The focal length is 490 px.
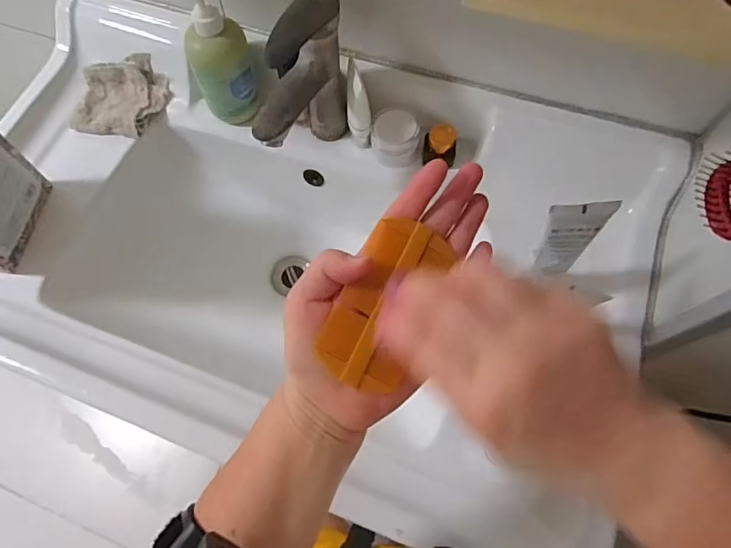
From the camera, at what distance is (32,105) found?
0.608 meters

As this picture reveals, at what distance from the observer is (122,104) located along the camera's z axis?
61.1 centimetres

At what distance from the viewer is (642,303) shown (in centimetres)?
50.5

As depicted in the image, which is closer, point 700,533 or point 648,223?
point 700,533

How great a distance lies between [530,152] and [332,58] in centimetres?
24.5

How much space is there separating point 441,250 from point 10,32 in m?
1.157

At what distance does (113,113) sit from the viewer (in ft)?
1.981

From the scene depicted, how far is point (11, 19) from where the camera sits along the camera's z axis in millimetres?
968

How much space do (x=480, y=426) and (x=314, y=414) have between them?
10.3cm

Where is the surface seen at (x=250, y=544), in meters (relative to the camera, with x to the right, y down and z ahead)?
(-0.064, 0.149, 0.272)

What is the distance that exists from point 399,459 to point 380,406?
22.1 cm

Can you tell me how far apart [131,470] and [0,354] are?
2.691ft

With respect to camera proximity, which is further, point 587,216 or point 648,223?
point 648,223

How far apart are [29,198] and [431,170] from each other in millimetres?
504

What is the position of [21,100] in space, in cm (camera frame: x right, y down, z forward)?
(-44.7, -22.6, 60.5)

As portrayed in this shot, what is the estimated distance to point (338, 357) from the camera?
0.280 meters

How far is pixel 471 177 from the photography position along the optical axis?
0.986 feet

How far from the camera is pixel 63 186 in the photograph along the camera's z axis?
0.583 meters

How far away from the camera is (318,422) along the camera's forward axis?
286 millimetres

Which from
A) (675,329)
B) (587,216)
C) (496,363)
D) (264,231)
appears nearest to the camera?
(496,363)

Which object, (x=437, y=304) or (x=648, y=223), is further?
(x=648, y=223)

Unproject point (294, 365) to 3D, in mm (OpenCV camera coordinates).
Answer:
(-42, 54, 286)

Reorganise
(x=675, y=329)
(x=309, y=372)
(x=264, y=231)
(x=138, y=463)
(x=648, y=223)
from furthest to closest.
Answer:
(x=138, y=463) > (x=264, y=231) > (x=648, y=223) > (x=675, y=329) > (x=309, y=372)
